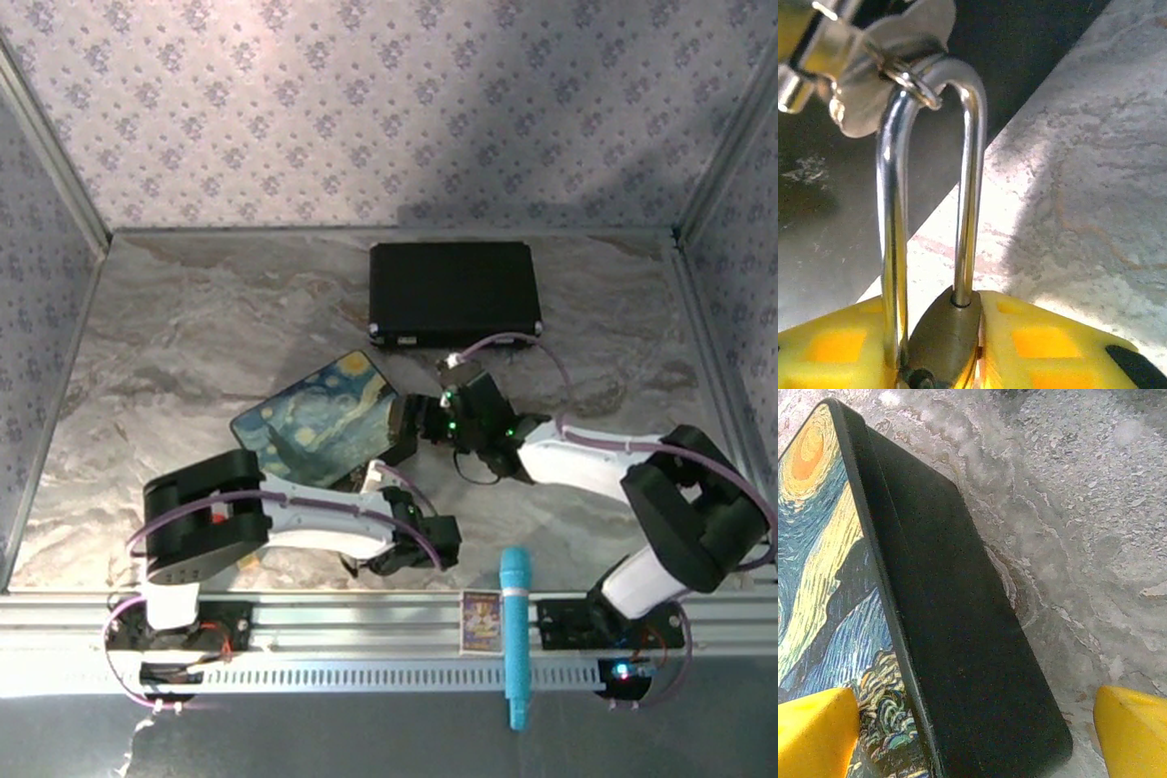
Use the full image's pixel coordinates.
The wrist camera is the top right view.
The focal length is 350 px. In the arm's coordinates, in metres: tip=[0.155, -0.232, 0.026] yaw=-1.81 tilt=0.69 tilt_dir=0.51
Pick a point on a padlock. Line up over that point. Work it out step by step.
Padlock: at (946, 327)
Going straight down, the gripper lands at: (935, 307)
Error right in the picture ≈ 0.011 m
Error up in the picture ≈ 0.002 m
Picture right, in the arm's axes = (cos(yaw), sin(yaw)) = (cos(-1.81), sin(-1.81)) = (-0.237, -0.972)
Picture up, in the arm's axes = (-sin(yaw), cos(yaw)) = (0.972, -0.237)
Move = error right * picture right + error up * picture up = 0.011 * (-0.237, -0.972) + 0.002 * (0.972, -0.237) = (-0.001, -0.011) m
Target = tip + move = (0.155, -0.232) + (-0.001, -0.011) = (0.154, -0.243) m
Distance to move = sqrt((-0.001)^2 + (-0.011)^2) = 0.011 m
Lined up to begin with (within 0.02 m)? 0.011 < 0.02, so yes
